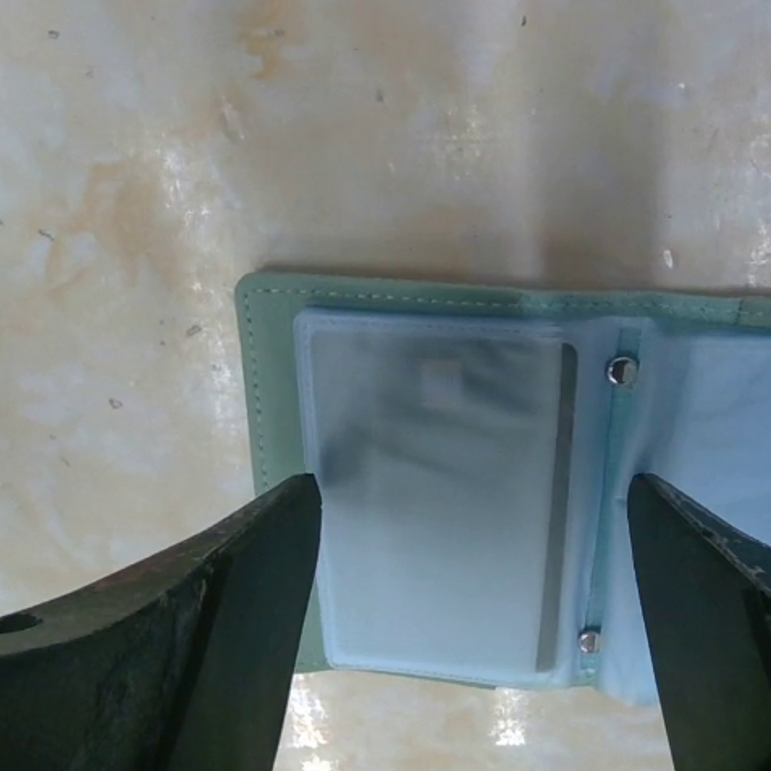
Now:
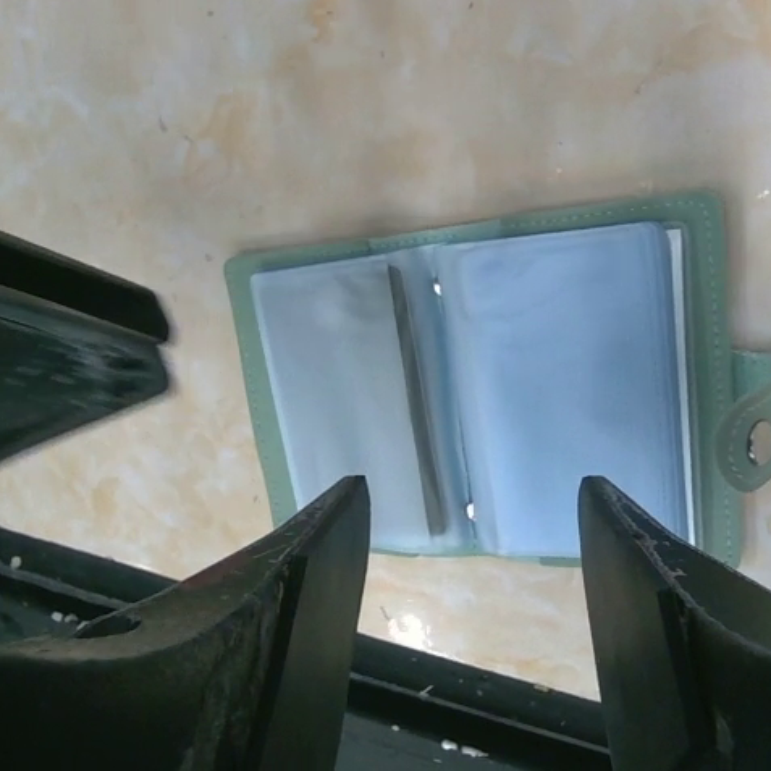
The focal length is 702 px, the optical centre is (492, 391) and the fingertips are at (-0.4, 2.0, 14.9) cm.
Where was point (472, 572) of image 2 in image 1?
[564, 724]
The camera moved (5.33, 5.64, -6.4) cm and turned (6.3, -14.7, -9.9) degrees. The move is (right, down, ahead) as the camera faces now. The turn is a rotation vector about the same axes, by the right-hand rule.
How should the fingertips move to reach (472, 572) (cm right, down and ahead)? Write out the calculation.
In image 1: (564, 724)
Lens distortion: small
Without the rotation = (564, 724) rotated by (-6.3, 14.7, 9.9) degrees = (691, 870)
Disparity in y = 870 - 572 = 298 px
Pixels from centre = 870 - 391 = 479 px
Depth = (focal length * move down - pixels from centre * move ahead) / disparity = (702 * 5.64 - 479 * (-6.4)) / 298 = (3959.28 - (-3065.6)) / 298 = 7024.88 / 298 = 23.6 cm
Right of the camera = (x - centre x) * depth / focal length = (472 - 492) * 23.6 / 702 = -0.7 cm
Down from the camera = (y - centre y) * depth / focal length = (572 - 391) * 23.6 / 702 = 6.1 cm
From the fingertips = (right, down, depth) - fingertips = (-0.7, 6.1, 23.6) - (-0.4, 2.0, 14.9) = (-0.3, 4.1, 8.7) cm
Between the fingers? no
